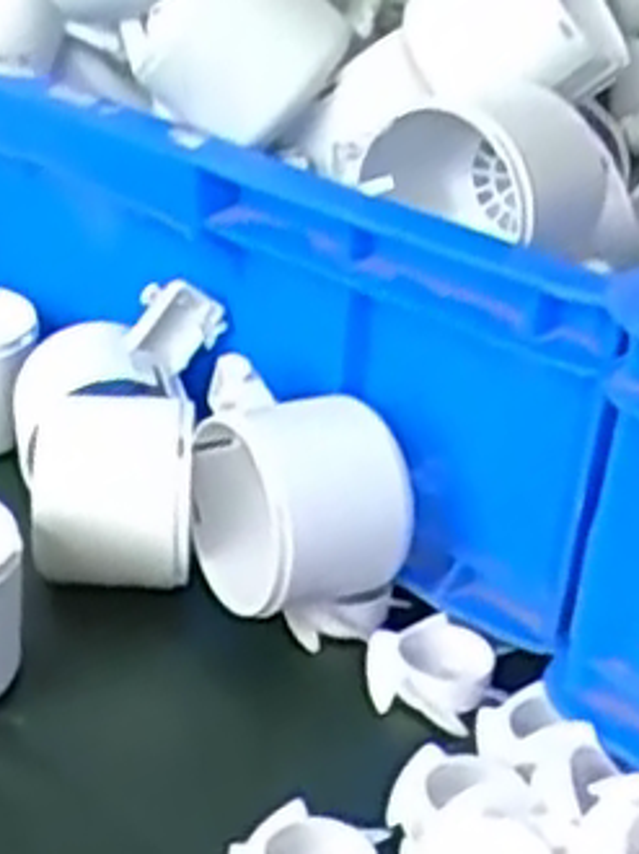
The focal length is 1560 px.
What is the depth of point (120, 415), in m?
0.470
